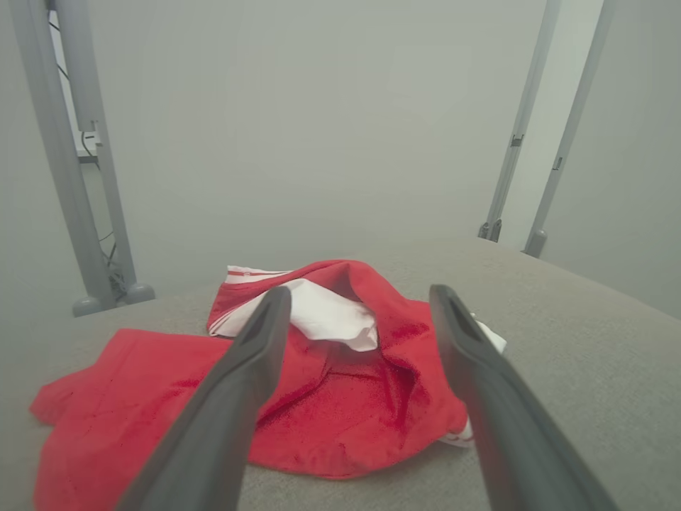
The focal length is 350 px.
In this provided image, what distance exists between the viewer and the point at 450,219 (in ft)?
3.207

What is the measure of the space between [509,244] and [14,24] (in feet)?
3.965

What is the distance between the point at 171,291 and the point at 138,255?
0.290ft

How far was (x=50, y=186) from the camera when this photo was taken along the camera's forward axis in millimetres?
490

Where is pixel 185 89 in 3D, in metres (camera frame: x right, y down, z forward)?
(-0.227, -0.245, 0.535)

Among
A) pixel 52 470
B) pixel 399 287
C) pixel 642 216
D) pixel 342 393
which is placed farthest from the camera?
pixel 642 216

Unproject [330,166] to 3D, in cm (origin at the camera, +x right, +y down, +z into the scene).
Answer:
(-1.9, -17.9, 70.9)

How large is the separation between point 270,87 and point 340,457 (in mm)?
573

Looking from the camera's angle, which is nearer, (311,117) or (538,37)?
(311,117)

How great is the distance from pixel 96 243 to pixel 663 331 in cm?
77.7

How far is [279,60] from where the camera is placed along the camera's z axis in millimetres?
584

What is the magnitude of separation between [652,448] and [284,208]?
24.52 inches

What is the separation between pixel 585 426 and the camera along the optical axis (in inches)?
9.21

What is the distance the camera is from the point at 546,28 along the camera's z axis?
854 millimetres

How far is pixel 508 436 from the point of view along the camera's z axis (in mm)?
57

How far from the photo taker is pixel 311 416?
0.222m

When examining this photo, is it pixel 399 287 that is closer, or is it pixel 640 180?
pixel 399 287

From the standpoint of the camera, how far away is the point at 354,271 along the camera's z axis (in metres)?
0.280

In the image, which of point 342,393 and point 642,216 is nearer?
point 342,393

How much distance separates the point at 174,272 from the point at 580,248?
991 millimetres

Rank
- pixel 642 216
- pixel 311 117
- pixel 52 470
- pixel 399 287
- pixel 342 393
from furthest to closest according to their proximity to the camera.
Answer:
pixel 642 216 → pixel 311 117 → pixel 399 287 → pixel 342 393 → pixel 52 470

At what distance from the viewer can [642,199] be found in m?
0.762

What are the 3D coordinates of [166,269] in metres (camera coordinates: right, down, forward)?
(-0.303, 0.024, 0.629)
